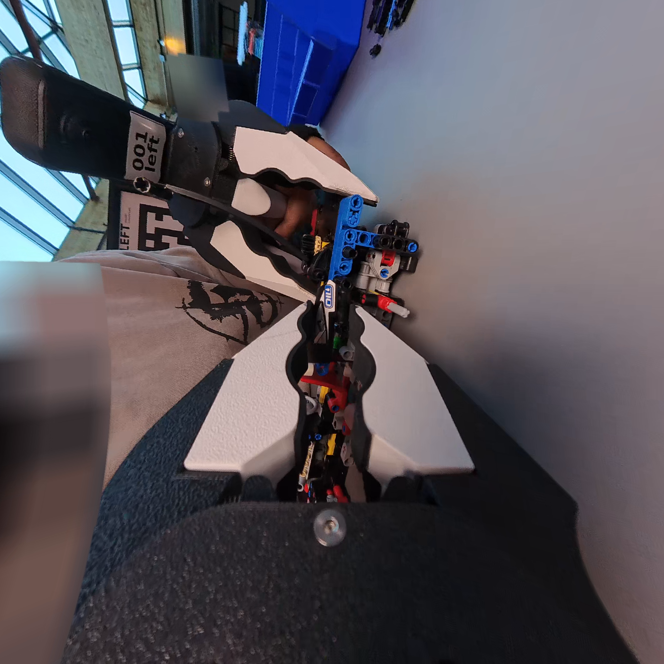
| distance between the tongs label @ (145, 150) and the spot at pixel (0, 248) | 5.497 metres. |
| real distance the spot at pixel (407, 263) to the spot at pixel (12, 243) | 5.829 metres. |
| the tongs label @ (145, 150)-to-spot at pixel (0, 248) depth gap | 3.434 metres. |
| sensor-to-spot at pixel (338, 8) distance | 0.287 metres. |
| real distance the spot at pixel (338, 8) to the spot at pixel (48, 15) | 7.447 metres. |
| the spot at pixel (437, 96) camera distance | 0.158 metres. |
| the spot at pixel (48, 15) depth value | 4.280 metres. |
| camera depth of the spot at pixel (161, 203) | 0.774 metres. |
